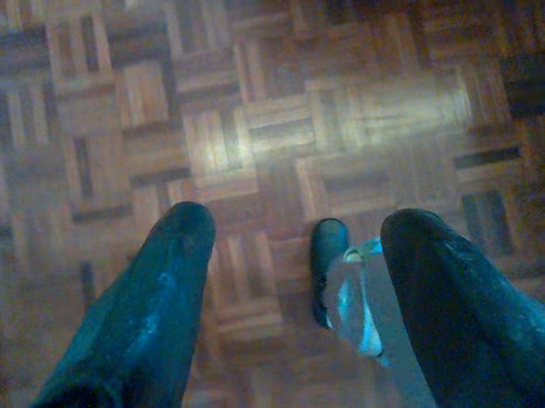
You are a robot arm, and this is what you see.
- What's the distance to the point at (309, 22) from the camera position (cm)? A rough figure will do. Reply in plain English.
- Looks like 68cm.
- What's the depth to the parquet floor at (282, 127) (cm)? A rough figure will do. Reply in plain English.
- Estimated at 68cm.
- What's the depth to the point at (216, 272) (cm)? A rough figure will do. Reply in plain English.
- It's roughly 68cm from the lens.
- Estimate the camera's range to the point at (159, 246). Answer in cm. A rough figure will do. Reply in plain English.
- That's 7cm.
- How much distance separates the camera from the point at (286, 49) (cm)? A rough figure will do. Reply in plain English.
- I'd estimate 69cm.
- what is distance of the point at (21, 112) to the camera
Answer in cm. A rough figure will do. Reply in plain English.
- I'd say 71cm.
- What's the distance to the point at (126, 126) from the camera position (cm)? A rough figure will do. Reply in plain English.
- That's 70cm.
